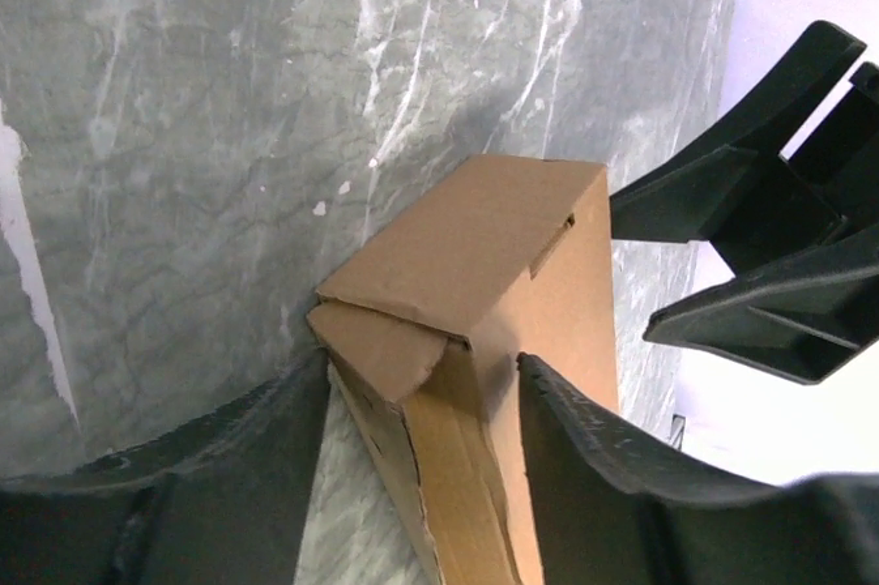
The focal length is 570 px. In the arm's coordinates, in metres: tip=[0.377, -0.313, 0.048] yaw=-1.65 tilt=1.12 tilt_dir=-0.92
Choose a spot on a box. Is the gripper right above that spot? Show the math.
Box: at (476, 285)
Where the gripper would land: (422, 362)
Error right in the picture ≈ 0.007 m
Error up in the picture ≈ 0.022 m
Picture right, in the arm's axes = (cos(yaw), sin(yaw)) = (cos(-1.65), sin(-1.65)) = (-0.079, -0.997)
Picture up, in the arm's axes = (-sin(yaw), cos(yaw)) = (0.997, -0.079)
Move = error right × picture right + error up × picture up = 0.007 × (-0.079, -0.997) + 0.022 × (0.997, -0.079) = (0.021, -0.009) m
Target = tip + move = (0.377, -0.313) + (0.021, -0.009) = (0.398, -0.322) m
Length of the move = √(0.021² + (-0.009)²) = 0.023 m
Lined up (within 0.02 m)? 0.023 ≥ 0.02, so no
